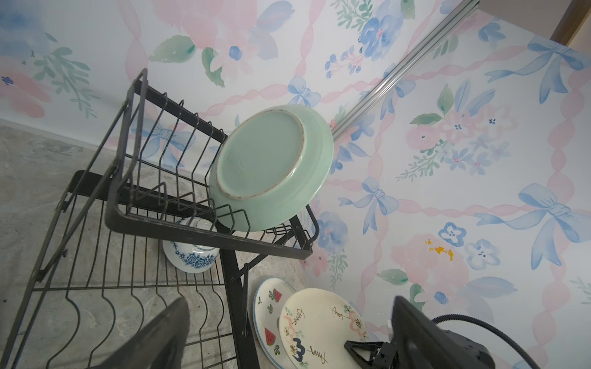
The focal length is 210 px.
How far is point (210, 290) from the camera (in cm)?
43.8
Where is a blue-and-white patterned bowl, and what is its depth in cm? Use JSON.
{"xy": [191, 258], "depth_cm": 38.9}
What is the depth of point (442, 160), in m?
0.634
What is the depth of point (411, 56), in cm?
71.3
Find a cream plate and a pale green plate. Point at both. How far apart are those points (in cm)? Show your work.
Cream plate: at (321, 322), depth ≈ 48.3 cm
Pale green plate: at (271, 164), depth ≈ 25.9 cm
Offset across the image ≈ 33.3 cm
Depth offset = 48.3 - 25.9 = 22.4 cm
Total distance = √(offset across the image² + depth offset²) = √(33.3² + 22.4²) = 40.1 cm
